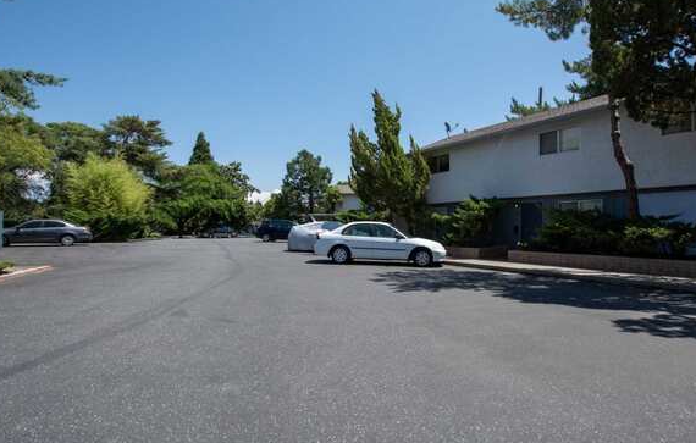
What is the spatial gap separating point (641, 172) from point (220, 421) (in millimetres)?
16096

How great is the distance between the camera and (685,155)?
13.6 m

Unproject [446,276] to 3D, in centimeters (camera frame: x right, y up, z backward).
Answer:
(280, -156, -1275)

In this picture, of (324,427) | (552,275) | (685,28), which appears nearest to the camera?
(324,427)

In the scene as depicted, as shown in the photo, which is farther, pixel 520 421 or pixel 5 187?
pixel 5 187

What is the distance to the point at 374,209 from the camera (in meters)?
26.6

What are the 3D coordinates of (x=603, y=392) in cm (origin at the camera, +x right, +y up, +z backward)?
(224, -150, -390)

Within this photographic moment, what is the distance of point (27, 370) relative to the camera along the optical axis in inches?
177

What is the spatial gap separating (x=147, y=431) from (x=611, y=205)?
662 inches

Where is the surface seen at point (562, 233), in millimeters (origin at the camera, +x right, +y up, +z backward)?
(7319, -418, -15188)

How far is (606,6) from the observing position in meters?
10.6

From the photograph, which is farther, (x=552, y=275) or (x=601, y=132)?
(x=601, y=132)

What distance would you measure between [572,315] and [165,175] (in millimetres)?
52900

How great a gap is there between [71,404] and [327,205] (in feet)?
204

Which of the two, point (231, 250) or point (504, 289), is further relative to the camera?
point (231, 250)

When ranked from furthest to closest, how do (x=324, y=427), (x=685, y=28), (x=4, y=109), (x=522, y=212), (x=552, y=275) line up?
(x=4, y=109), (x=522, y=212), (x=552, y=275), (x=685, y=28), (x=324, y=427)

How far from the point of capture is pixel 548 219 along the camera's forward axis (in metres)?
16.6

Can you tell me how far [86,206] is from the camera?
33.9 metres

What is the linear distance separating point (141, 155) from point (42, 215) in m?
15.8

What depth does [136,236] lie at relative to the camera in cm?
3559

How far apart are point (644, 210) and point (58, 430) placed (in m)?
16.9

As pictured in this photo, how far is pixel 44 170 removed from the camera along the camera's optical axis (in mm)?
38398

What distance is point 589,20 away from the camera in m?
11.6
